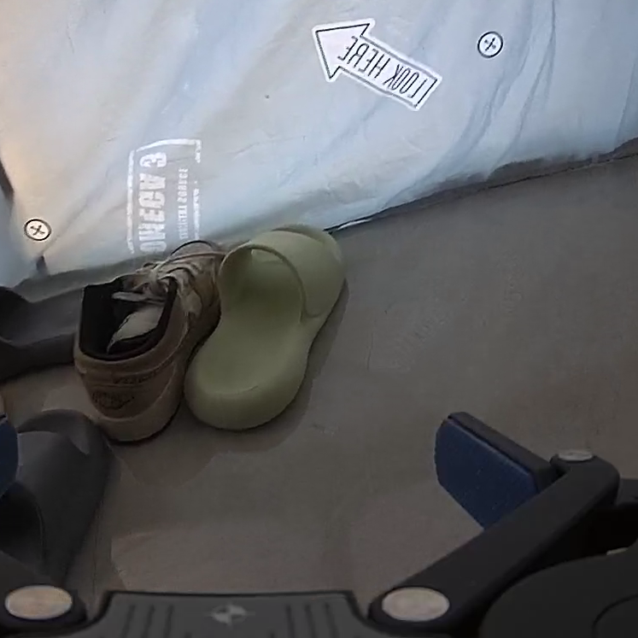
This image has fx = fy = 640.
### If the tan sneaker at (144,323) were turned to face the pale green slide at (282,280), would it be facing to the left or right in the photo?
right

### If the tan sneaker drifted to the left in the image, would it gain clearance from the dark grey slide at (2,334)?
no

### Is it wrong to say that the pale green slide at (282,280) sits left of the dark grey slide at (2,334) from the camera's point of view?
yes

